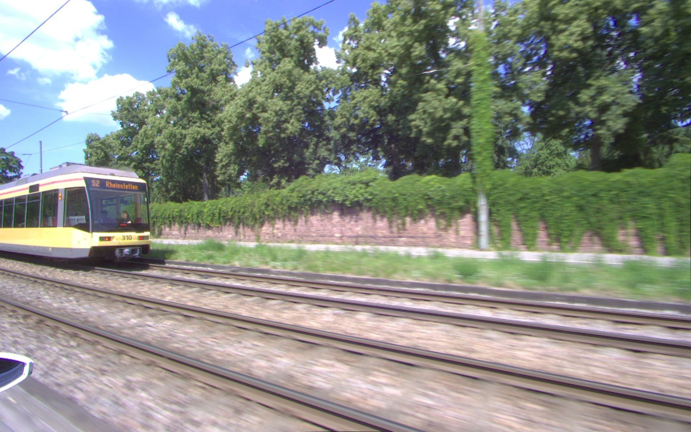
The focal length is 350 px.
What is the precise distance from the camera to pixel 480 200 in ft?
44.9

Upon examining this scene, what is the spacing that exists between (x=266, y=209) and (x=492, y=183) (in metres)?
13.1

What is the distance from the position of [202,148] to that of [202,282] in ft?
88.8

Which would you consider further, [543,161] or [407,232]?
[543,161]

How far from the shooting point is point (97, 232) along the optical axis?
10975 mm

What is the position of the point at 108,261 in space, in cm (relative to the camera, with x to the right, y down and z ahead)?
(-964, 153, 1433)

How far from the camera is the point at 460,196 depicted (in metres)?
14.5

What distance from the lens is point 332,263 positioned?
33.6 feet

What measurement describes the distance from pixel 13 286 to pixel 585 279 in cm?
1338

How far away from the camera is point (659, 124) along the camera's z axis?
17.0m

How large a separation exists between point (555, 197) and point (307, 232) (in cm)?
1215

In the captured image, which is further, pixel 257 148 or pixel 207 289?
pixel 257 148

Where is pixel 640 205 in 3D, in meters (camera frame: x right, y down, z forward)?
(9.39, -0.54, 11.25)

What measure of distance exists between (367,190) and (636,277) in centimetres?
1172

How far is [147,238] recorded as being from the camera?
11919 mm

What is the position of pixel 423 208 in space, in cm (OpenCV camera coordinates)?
(343, -57, 1557)

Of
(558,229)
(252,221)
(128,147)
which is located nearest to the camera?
(558,229)

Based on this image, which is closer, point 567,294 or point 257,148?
point 567,294

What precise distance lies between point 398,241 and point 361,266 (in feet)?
24.2

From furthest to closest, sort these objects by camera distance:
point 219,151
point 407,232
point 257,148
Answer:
point 219,151, point 257,148, point 407,232

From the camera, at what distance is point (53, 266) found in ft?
42.7

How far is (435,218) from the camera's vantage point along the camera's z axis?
1540 cm

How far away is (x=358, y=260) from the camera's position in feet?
33.0
